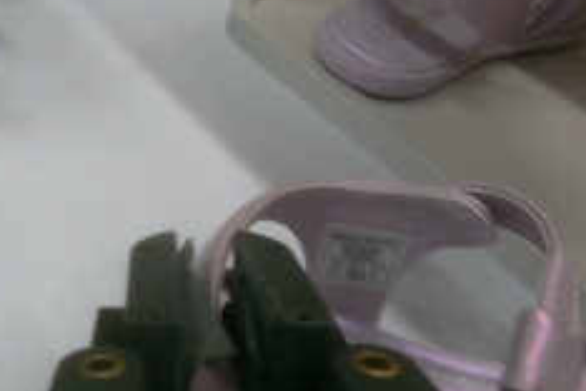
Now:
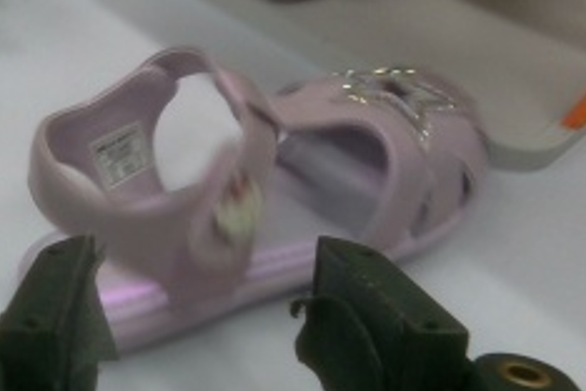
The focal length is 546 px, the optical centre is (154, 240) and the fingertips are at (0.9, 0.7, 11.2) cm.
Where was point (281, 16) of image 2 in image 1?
[379, 120]
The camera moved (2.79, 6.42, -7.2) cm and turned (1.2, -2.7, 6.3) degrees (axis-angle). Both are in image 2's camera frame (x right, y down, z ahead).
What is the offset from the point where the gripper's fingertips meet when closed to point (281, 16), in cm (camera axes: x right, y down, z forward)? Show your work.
Same point in image 1: (379, 120)
Lens distortion: small
Corrected for the turn = (379, 120) rotated by (-1.2, 2.7, -6.3) degrees = (394, 104)
Shift in x = 394 - 281 = 113 px
Pixels from centre = 394 - 154 = 240 px
Depth = (focal length * move right - pixels from centre * move ahead) / shift = (546 * 2.79 - 240 * (-7.2)) / 113 = (1523.34 - (-1728)) / 113 = 3251.34 / 113 = 28.8 cm
Right of the camera = (x - centre x) * depth / focal length = (281 - 154) * 28.8 / 546 = 6.7 cm
Down from the camera = (y - centre y) * depth / focal length = (16 - 240) * 28.8 / 546 = -11.8 cm
Offset = (right, down, depth) - fingertips = (6.7, -11.8, 28.8) - (0.9, 0.7, 11.2) = (5.8, -12.5, 17.6) cm
If I closed now, would that point be between the fingertips? no
